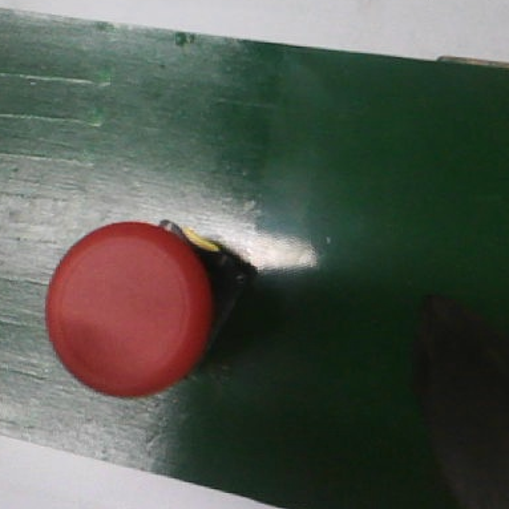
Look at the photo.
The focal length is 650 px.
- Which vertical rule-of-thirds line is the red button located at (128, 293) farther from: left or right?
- Right.
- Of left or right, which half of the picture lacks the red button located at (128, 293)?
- Right.
